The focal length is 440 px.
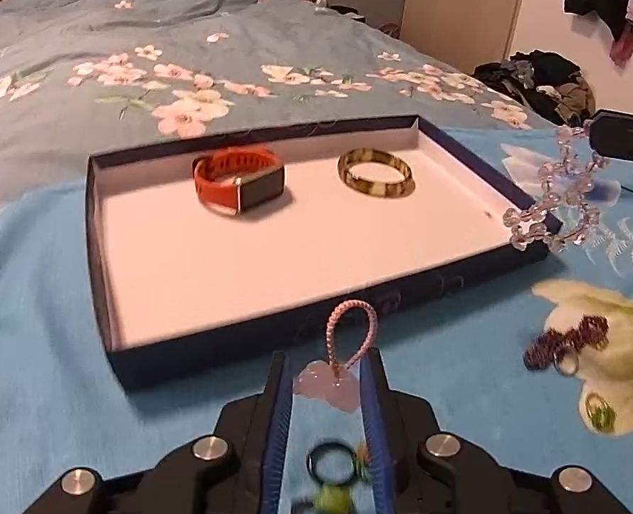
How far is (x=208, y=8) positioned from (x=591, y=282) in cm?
161.4

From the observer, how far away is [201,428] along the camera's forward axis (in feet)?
0.587

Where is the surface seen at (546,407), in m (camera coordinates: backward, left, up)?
(-0.200, -0.122, -0.080)

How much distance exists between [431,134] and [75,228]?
1.033 ft

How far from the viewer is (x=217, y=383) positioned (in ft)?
0.650

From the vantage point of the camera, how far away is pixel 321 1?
6.960 ft

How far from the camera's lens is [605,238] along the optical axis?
332 mm

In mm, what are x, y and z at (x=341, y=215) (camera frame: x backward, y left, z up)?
(-311, -18, 30)

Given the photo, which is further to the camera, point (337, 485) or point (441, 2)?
point (441, 2)

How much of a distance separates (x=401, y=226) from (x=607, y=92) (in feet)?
5.558

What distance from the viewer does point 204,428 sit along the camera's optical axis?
0.179m

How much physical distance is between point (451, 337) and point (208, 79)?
0.708 meters

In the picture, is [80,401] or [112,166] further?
[112,166]

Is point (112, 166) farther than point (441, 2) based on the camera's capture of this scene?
No

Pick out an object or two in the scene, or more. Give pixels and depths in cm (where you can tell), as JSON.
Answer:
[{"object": "big bed", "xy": [70, 93], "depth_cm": 53.7}, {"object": "pink charm", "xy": [327, 390], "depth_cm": 13.2}, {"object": "brownish bangle", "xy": [376, 174]}, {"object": "orange watch", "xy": [240, 179]}]

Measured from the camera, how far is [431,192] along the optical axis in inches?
13.79

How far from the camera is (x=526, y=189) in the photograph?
14.88 inches

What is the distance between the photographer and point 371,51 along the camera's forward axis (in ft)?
3.477
